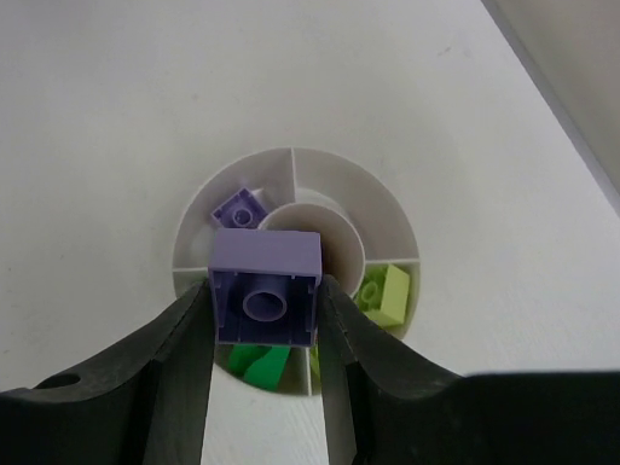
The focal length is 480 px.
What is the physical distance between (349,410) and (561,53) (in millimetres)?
497

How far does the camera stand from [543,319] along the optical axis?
40.3 centimetres

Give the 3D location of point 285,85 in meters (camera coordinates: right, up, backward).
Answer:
(-0.021, 0.126, -0.408)

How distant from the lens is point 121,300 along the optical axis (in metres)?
0.342

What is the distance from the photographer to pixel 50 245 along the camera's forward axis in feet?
1.119

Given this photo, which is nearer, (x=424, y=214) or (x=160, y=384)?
(x=160, y=384)

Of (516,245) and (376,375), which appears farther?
(516,245)

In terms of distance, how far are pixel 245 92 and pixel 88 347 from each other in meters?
0.235

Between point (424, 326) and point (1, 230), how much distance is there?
328 mm

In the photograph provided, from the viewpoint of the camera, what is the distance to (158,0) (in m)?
0.404

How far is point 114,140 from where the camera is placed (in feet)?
1.208

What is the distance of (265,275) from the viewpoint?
137 mm

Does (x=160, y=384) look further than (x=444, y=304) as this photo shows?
No

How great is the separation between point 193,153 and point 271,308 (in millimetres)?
263

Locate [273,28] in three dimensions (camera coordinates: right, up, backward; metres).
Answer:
(-0.032, 0.181, -0.418)

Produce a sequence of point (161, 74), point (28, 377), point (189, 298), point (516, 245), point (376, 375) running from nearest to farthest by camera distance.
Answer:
1. point (376, 375)
2. point (189, 298)
3. point (28, 377)
4. point (161, 74)
5. point (516, 245)

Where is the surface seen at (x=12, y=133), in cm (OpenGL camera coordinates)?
(-23.1, 7.7, -35.5)

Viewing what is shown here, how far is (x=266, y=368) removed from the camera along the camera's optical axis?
0.267 metres

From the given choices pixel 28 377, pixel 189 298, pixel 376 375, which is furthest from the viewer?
pixel 28 377

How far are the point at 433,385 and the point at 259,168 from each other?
0.242 meters

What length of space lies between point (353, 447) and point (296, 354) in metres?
0.201

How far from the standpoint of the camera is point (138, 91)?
15.02 inches

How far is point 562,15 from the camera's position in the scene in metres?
0.450
